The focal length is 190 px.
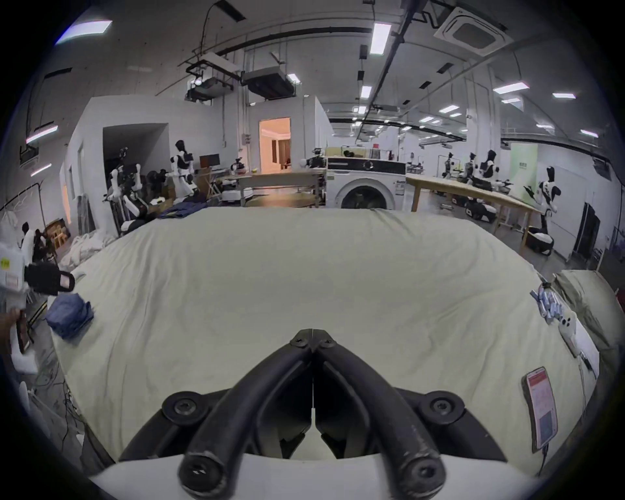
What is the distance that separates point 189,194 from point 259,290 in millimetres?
3801

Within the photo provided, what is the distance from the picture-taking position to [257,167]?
594.6 centimetres

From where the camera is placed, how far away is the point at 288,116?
5.024 m

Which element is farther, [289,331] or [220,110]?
[220,110]

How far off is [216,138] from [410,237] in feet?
21.378

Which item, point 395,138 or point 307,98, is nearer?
point 307,98

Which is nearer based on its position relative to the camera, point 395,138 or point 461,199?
point 461,199

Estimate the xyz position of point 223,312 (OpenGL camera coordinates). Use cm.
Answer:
(-16.6, -11.5, -30.6)

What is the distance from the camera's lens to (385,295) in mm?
341

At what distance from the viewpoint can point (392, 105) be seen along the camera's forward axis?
617.0cm

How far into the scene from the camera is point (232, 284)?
0.380m

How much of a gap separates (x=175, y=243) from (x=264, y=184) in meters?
1.086

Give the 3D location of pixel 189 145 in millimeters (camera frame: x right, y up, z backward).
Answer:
(-3433, 2948, -3896)

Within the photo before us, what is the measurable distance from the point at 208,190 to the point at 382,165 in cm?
425.6

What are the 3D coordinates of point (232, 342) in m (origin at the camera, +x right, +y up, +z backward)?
(-0.124, -0.144, -0.248)

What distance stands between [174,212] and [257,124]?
19.879 feet

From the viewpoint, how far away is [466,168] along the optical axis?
11.673 feet

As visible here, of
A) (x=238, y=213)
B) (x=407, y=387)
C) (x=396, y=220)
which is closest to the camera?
(x=407, y=387)

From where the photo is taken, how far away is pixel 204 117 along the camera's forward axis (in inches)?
159.78

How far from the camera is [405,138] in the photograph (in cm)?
618.6

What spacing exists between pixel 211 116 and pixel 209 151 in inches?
48.62

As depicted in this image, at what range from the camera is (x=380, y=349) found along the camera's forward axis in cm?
23.7

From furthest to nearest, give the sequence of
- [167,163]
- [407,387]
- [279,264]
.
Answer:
[167,163]
[279,264]
[407,387]
